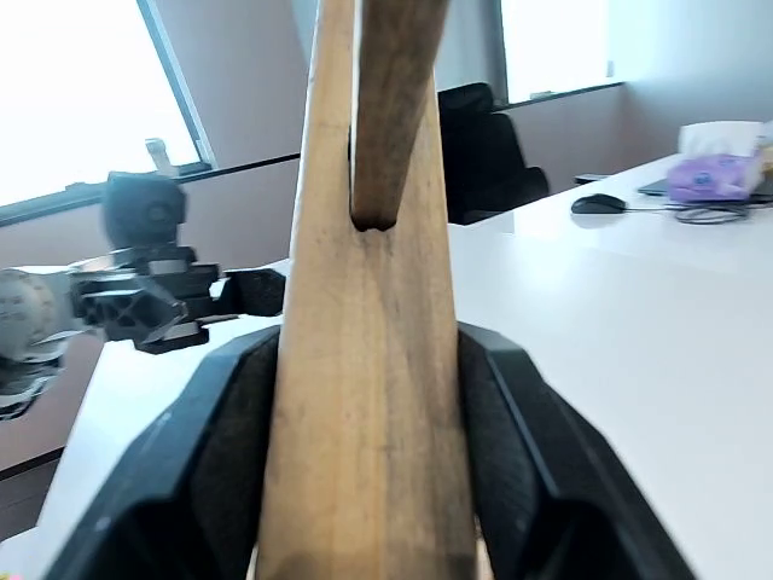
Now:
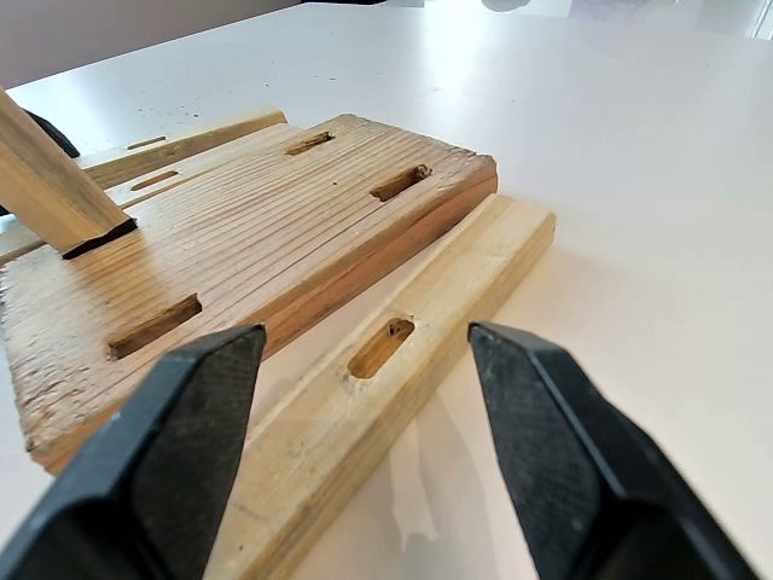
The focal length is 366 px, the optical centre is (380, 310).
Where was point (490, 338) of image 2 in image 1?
on the gripper
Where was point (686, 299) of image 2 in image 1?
out of view
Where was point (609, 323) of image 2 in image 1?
out of view
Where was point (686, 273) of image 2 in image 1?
out of view
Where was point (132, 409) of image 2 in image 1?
on the gripper
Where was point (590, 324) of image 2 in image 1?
out of view
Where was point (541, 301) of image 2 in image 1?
out of view
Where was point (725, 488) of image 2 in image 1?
out of view
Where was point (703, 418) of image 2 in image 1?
out of view
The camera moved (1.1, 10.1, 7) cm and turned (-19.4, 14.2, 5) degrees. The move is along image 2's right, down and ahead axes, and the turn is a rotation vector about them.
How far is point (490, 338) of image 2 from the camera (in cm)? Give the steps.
Same point in image 1: it moves with the camera, so can't triangulate
Depth by eye: about 8.9 cm
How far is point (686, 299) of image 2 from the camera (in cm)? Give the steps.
Same point in image 1: out of view, so can't triangulate
Depth by eye: about 14.7 cm
